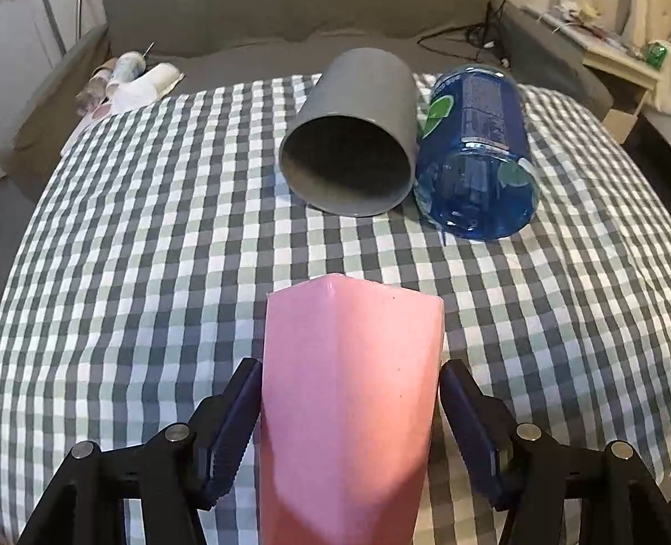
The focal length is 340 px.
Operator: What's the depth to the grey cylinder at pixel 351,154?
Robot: 21.7 cm
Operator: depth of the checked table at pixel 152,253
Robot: 18.6 cm
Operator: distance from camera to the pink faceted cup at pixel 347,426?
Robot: 8.1 cm
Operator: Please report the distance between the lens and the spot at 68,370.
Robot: 14.5 cm
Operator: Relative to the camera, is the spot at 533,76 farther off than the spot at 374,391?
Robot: Yes
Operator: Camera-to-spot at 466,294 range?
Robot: 17.0 cm
